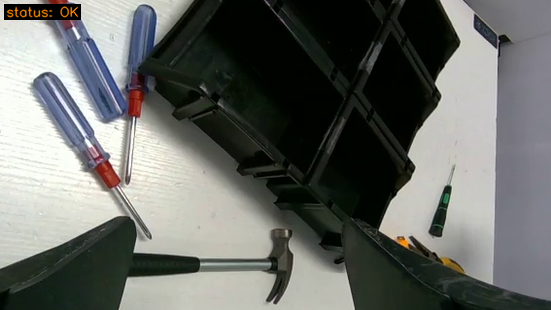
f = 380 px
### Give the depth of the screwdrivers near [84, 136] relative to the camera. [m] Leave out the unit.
0.307

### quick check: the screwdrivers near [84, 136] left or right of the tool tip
left

